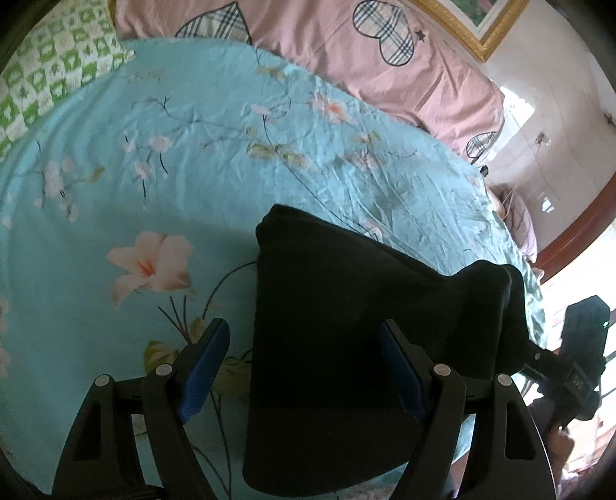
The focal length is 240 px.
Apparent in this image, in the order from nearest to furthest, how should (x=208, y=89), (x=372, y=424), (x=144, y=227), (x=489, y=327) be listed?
(x=372, y=424) < (x=489, y=327) < (x=144, y=227) < (x=208, y=89)

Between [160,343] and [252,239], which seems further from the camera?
[252,239]

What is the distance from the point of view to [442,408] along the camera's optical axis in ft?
0.167

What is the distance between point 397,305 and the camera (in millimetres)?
131

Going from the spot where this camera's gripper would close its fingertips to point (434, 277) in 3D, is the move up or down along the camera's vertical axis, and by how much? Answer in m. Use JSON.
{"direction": "up", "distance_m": 0.021}

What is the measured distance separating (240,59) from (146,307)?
0.467 meters

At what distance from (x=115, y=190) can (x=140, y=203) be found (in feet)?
0.104

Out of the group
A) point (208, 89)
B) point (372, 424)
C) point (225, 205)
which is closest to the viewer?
point (372, 424)

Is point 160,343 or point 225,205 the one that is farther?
point 225,205

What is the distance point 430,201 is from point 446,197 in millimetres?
83

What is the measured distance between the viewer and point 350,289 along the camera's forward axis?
129 mm

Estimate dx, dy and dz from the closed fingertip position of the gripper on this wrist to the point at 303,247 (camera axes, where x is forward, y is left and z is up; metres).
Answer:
(0.007, -0.001, 0.041)

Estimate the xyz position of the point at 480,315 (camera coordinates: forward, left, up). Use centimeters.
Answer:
(12.5, -12.0, -3.9)

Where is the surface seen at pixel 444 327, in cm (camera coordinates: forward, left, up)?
(12.5, -8.8, -4.3)

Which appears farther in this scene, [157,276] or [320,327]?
[157,276]

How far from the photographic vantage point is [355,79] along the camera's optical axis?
447 millimetres

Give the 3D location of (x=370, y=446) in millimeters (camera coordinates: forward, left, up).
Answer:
(86, -33, -93)

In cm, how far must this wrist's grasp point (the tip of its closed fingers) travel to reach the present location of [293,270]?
2.9

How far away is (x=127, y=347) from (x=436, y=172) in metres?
0.574

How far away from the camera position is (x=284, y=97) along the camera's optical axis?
350 mm

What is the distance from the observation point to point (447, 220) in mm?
342

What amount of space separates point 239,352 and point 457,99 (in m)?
0.845

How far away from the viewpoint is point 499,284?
0.439ft

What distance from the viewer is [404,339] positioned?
93 mm

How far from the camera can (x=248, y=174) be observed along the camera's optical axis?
22.4 cm

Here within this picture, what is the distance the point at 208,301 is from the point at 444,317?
0.155m

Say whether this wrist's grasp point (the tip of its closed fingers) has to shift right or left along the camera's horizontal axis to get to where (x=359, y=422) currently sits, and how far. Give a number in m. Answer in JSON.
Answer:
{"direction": "right", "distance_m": 0.028}
